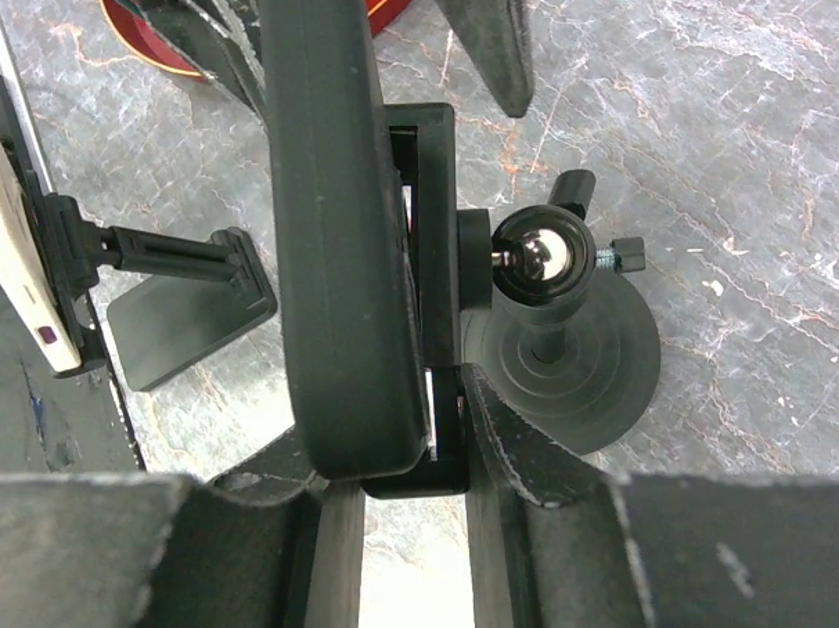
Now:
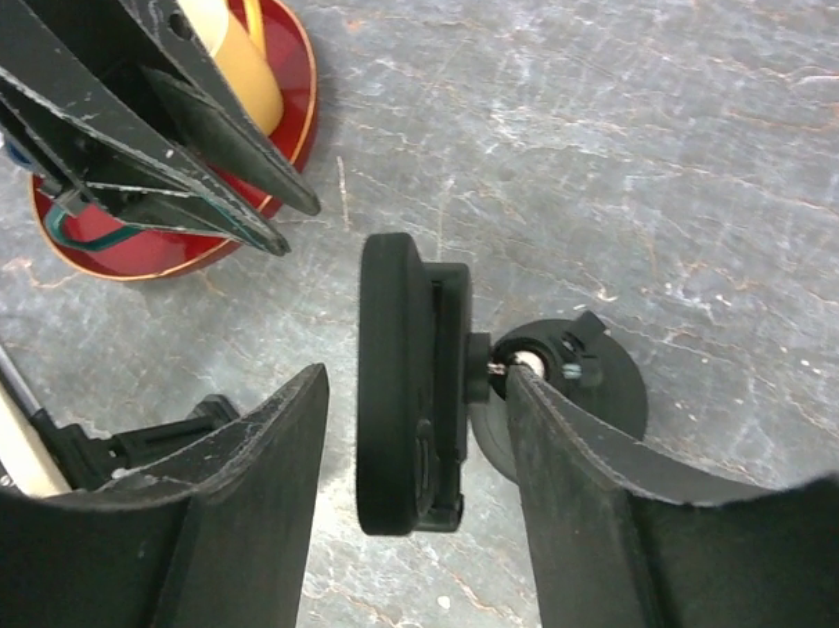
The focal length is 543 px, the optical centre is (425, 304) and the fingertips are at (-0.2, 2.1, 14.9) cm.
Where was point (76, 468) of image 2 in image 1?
[55, 240]
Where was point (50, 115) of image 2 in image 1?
out of view
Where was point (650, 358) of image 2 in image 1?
[763, 336]
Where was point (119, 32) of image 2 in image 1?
out of view
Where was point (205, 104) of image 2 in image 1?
out of view
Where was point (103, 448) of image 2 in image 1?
[94, 236]
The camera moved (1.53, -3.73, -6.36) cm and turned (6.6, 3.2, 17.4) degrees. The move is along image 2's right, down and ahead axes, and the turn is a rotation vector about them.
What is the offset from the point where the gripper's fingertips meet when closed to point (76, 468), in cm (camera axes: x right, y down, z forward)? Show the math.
Match in image 1: (55, 240)
Lens distortion: small
Corrected for the turn = (55, 240) rotated by (-6.6, -3.2, -17.4) degrees = (14, 424)
Shift in x = 14 − 76 = -62 px
Pixels from centre = 14 − 425 = -411 px
Depth = (focal length × move right − pixels from centre × move ahead) ÷ shift = (543 × 1.53 − (-411) × (-6.36)) ÷ (-62) = (830.79 − 2613.96) ÷ (-62) = -1783.17 ÷ (-62) = 28.8 cm
Right of the camera ≈ -18.8 cm
Down from the camera ≈ 8.8 cm
Offset = (right, down, depth) − fingertips = (-18.8, 8.8, 28.8) − (-0.2, 2.1, 14.9) = (-18.6, 6.7, 13.9) cm
Between the fingers? no
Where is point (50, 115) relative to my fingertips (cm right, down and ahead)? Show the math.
Match in image 1: out of view, so can't triangulate
Estimated depth ≈ 18.8 cm
Right of the camera ≈ -13.2 cm
Down from the camera ≈ -6.6 cm
Offset = (right, down, depth) − fingertips = (-13.2, -6.6, 18.8) − (-0.2, 2.1, 14.9) = (-13.0, -8.7, 3.9) cm
Between the fingers? no
